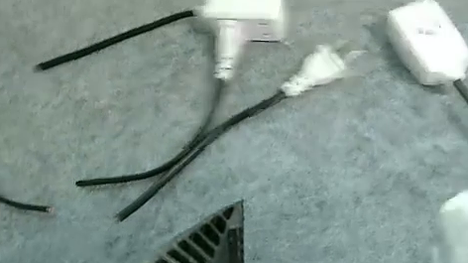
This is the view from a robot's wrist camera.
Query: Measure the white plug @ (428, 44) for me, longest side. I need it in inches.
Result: 2.2 inches
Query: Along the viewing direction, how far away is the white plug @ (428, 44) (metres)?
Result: 0.265 metres
